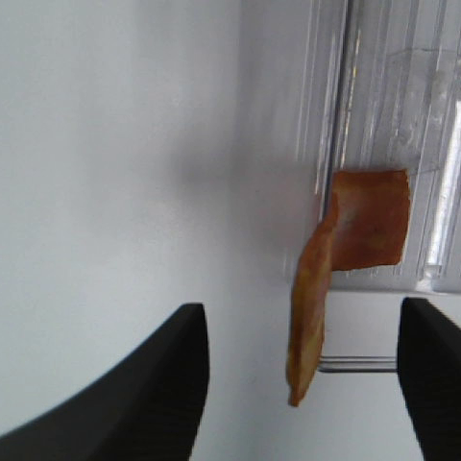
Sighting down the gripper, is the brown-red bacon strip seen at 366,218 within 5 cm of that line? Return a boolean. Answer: True
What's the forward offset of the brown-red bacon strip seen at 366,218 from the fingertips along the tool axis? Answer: 83 mm
